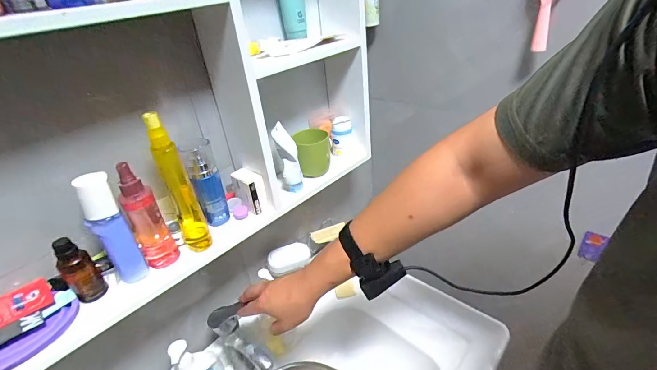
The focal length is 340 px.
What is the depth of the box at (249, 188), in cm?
59.2
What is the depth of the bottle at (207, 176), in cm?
54.9
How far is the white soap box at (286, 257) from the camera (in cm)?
74.5
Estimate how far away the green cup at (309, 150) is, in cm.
67.4
